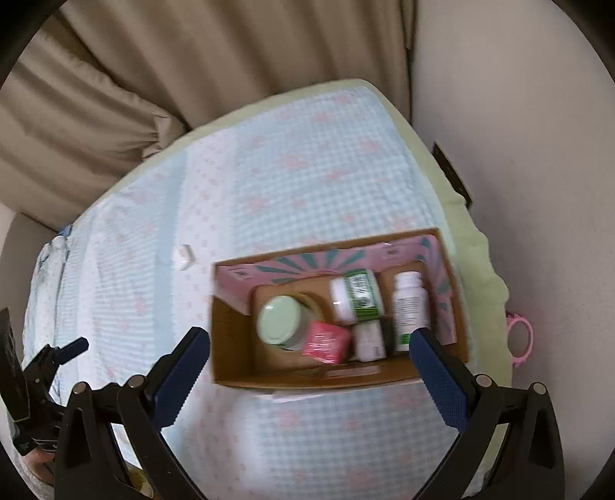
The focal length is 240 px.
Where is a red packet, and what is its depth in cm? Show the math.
Pixel: (327, 340)
Endpoints: (322, 362), (331, 324)
Span in the image = √((331 - 322)² + (362 - 324)²) = 39 px
Real span ≈ 4.2 cm
Distance from the camera = focal length × real span / span in the image = 240 × 4.2 / 39 = 25.8 cm
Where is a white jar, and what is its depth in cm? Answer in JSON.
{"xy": [411, 299], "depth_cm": 28.4}
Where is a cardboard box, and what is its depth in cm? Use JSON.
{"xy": [244, 362], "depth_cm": 33.5}
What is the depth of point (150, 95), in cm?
51.2
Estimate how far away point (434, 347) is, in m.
0.09
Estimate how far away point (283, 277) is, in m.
0.36
